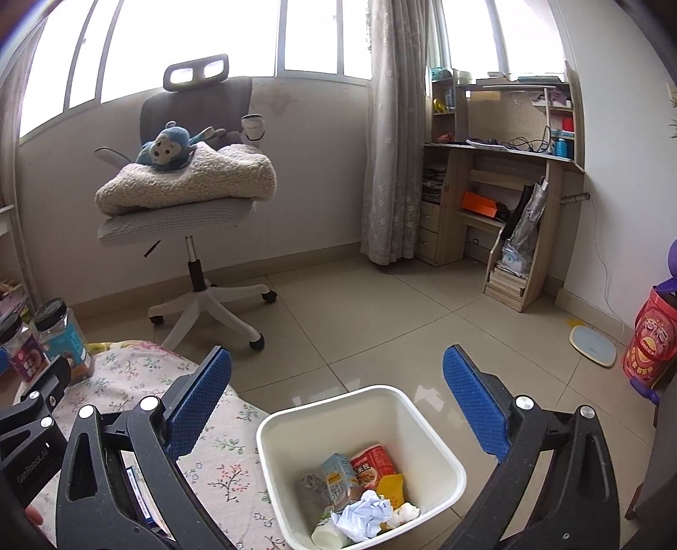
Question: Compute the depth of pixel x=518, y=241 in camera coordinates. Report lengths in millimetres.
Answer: 920mm

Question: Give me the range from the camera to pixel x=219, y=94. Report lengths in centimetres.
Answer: 82.6cm

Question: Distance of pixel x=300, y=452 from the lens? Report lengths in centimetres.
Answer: 36.4cm

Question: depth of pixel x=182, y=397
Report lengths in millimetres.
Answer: 69mm

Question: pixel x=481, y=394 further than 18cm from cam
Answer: no

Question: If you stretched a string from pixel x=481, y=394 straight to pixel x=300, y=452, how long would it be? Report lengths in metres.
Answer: 0.404m

